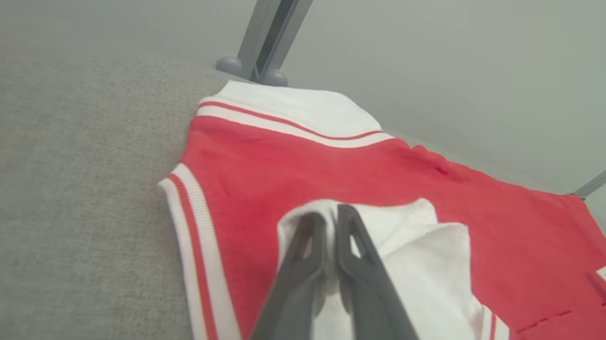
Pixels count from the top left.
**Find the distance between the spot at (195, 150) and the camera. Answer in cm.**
Around 17.1 centimetres

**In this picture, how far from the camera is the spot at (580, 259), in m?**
Around 0.261 metres

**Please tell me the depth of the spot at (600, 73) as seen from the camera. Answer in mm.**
Around 628 millimetres

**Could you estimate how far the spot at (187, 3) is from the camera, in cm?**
Around 46.9 centimetres

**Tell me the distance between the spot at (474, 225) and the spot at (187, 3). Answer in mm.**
Around 447 millimetres

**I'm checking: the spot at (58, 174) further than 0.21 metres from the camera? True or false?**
False

